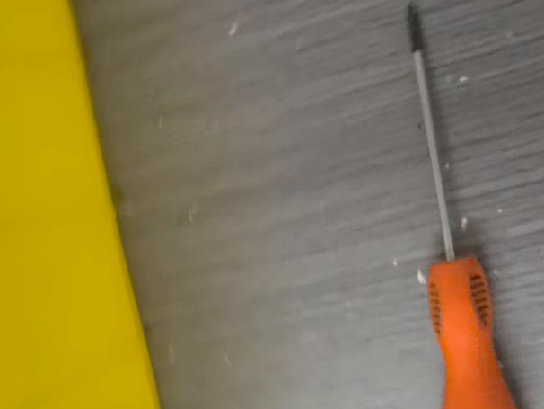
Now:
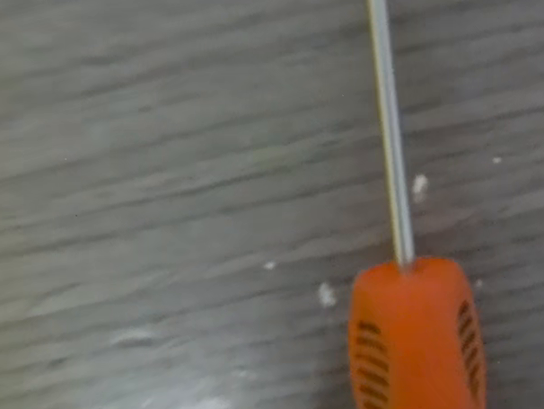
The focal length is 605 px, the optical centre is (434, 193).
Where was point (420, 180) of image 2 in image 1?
[464, 219]
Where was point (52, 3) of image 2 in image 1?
[308, 147]
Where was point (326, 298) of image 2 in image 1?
[420, 279]
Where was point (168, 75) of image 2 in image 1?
[353, 176]
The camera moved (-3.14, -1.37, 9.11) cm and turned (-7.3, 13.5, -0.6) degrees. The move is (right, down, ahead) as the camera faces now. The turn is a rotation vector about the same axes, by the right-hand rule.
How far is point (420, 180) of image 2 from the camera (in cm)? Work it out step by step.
In image 1: (464, 219)
Lens distortion: small
Corrected for the turn = (464, 219) rotated by (7.3, -13.5, 0.6) degrees = (320, 141)
Shift in x = 320 - 420 = -100 px
Pixels from centre = 320 - 434 = -114 px
Depth = (focal length × move right - pixels from centre × move ahead) / shift = (605 × (-3.14) - (-114) × 9.11) / (-100) = (-1899.7 - (-1038.54)) / (-100) = -861.16 / (-100) = 8.6 cm
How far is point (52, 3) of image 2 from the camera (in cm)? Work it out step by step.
In image 1: (308, 147)
Lens distortion: small, but non-square pixels can throw off triangulation
Depth by eye ≈ 8.0 cm
